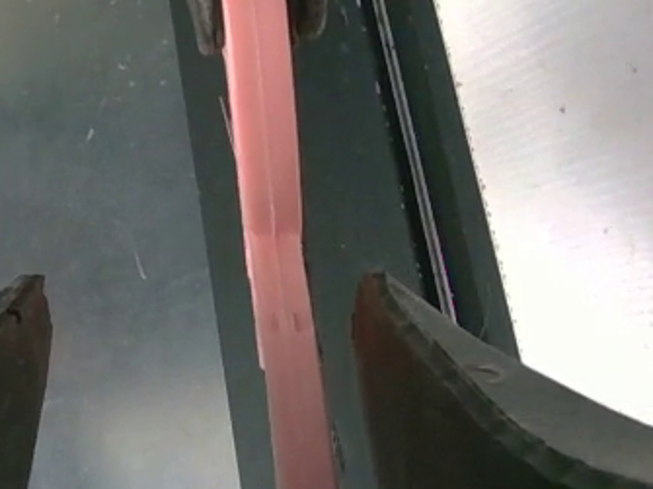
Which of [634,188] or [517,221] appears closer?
[634,188]

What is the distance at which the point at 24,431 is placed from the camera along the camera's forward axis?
0.126m

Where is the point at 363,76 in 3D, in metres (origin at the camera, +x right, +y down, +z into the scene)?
(0.016, -0.080, 0.399)

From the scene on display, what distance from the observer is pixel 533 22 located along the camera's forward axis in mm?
341

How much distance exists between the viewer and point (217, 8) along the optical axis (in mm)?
152

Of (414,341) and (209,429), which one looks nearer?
(414,341)

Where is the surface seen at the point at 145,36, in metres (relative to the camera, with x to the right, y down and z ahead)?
(-0.112, -0.128, 0.498)

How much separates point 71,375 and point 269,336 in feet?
1.479

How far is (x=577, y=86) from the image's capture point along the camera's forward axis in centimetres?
33.0

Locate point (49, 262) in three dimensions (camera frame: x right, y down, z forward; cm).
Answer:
(-19.3, 1.2, 56.2)

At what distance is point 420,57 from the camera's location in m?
0.379

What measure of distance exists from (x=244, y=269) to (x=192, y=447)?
0.349 ft

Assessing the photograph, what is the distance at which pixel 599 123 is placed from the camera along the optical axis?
32.5cm

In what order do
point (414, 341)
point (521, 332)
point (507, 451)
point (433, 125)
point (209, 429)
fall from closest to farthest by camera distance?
1. point (507, 451)
2. point (414, 341)
3. point (521, 332)
4. point (433, 125)
5. point (209, 429)

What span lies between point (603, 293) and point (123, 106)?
0.312m

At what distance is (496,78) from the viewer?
35.1cm

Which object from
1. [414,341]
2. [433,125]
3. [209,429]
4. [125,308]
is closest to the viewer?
[414,341]

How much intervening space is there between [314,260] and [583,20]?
0.530ft

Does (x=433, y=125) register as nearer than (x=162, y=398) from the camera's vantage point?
Yes

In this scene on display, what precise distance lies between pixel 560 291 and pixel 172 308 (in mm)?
229

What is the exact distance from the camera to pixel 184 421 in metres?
0.470

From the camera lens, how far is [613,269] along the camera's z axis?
0.321 m

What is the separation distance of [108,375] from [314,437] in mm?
417
